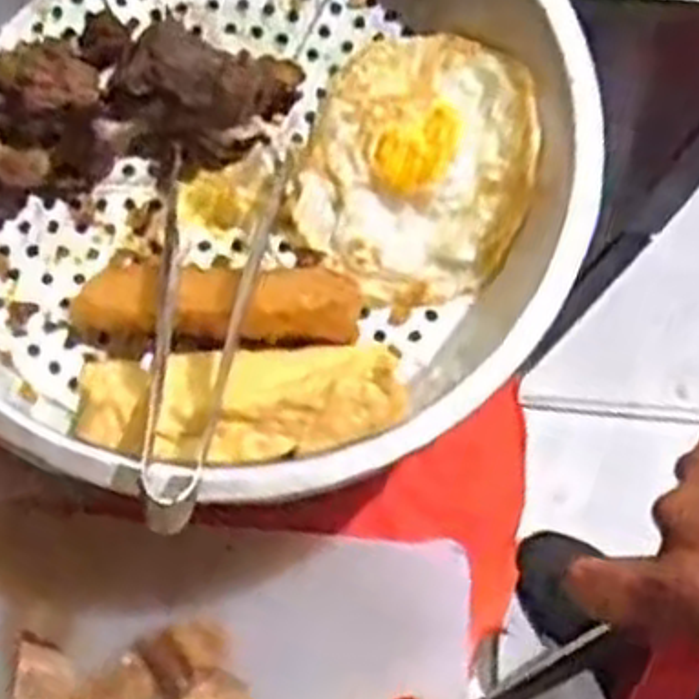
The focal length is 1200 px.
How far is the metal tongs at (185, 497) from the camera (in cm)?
43.4
